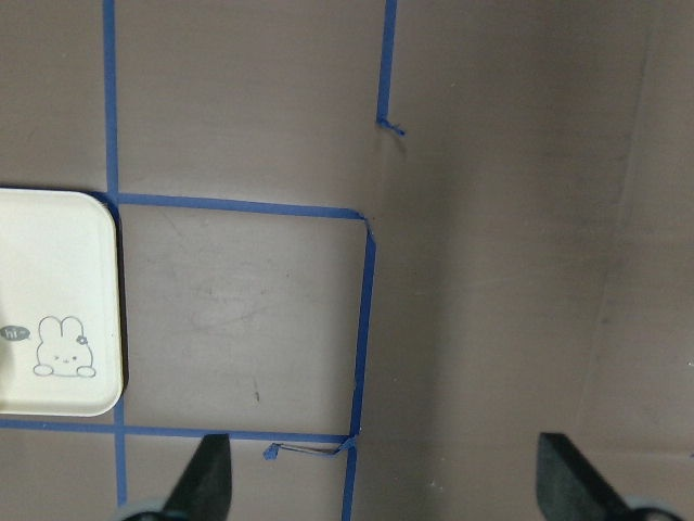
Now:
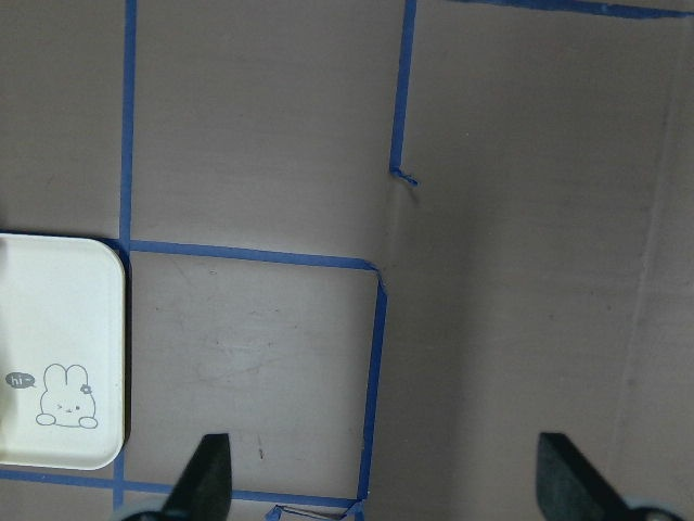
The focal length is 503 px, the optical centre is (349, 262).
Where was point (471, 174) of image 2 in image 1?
[456, 122]
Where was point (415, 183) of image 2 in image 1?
[402, 134]
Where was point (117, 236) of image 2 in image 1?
[105, 189]
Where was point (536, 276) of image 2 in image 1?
[518, 222]
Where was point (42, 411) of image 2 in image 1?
[39, 363]
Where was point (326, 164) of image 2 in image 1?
[314, 114]
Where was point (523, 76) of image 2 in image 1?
[508, 23]
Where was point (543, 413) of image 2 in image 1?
[523, 351]
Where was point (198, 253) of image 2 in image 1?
[189, 205]
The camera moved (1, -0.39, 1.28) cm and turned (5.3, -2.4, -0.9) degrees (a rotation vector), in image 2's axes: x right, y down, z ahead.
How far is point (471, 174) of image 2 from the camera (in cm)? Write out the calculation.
Match in image 1: (456, 122)
Lens distortion: small
Without the rotation = (456, 122) rotated by (-5.3, 2.4, 0.9) degrees = (478, 172)
Parallax in x = 478 − 471 = 7 px, too small to triangulate
Estimated depth ≈ 45.2 cm
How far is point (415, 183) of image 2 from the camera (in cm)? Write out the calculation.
Match in image 1: (402, 134)
Lens distortion: small
Without the rotation = (402, 134) rotated by (-5.3, 2.4, 0.9) degrees = (424, 183)
Parallax in x = 424 − 415 = 9 px, too small to triangulate
Estimated depth ≈ 45.3 cm
